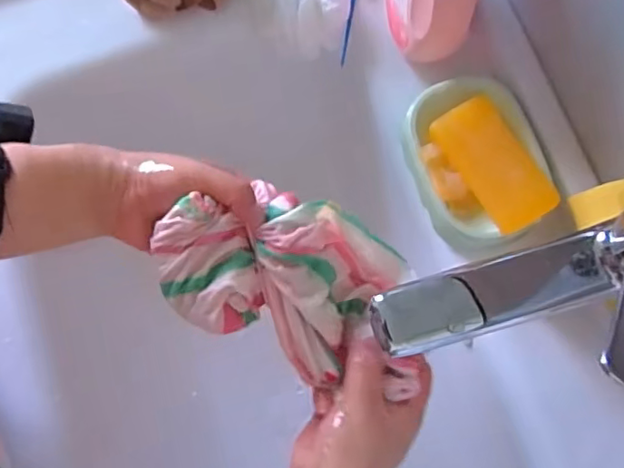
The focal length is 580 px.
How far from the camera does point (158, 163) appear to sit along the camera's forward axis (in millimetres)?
403

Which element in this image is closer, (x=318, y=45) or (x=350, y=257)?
(x=350, y=257)

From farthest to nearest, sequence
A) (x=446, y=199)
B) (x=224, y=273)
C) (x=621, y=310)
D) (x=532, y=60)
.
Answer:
(x=532, y=60) > (x=446, y=199) > (x=224, y=273) > (x=621, y=310)

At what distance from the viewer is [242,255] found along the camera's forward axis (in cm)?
40.3

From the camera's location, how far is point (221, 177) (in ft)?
1.29

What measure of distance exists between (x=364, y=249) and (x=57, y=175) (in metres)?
0.22

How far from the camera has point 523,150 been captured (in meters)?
0.43

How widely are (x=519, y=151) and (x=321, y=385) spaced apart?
0.23 metres

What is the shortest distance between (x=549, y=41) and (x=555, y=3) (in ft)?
0.09

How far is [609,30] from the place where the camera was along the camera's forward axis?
436 mm

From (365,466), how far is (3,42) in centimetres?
47.2

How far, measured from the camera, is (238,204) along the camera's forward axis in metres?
0.39

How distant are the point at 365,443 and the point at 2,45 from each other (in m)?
0.46

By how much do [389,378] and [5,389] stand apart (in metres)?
0.30

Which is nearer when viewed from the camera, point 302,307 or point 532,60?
point 302,307

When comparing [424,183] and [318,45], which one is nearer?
[424,183]

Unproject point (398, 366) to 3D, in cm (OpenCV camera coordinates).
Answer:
(6.1, 9.3, 40.3)

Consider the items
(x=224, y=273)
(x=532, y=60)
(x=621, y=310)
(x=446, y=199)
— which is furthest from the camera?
(x=532, y=60)

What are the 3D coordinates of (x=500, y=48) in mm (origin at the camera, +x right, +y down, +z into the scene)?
(160, -158, 494)

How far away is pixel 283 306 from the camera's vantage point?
408 millimetres

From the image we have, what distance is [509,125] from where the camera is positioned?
436 millimetres

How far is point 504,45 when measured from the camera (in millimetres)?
492

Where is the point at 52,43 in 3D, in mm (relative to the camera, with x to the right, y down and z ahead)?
(-235, -173, 517)
